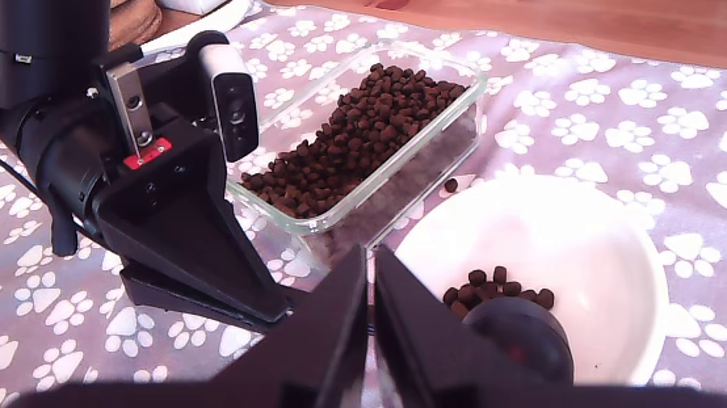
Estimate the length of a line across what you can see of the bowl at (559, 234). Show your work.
Actual size ≈ 11.8 cm
Edges: (448, 200), (663, 333)
Apparent size = √((663 − 448)² + (333 − 200)²) = 253 px
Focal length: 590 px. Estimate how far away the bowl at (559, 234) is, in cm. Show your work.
Depth = focal length × actual size ÷ apparent size = 590 × 11.8 ÷ 253 = 27.5 cm
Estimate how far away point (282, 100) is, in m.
0.56
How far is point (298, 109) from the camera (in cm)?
52.5
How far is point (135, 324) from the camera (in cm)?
38.4
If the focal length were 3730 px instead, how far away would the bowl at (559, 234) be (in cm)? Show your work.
Depth = focal length × actual size ÷ apparent size = 3730 × 11.8 ÷ 253 = 174.0 cm
